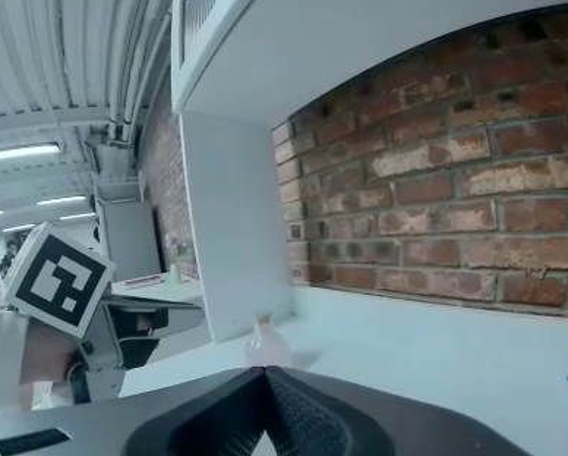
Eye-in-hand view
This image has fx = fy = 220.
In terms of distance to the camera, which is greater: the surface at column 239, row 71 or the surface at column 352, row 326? surface at column 352, row 326
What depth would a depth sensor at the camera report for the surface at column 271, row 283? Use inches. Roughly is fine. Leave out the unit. 21
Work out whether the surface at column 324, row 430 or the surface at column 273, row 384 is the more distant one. surface at column 273, row 384
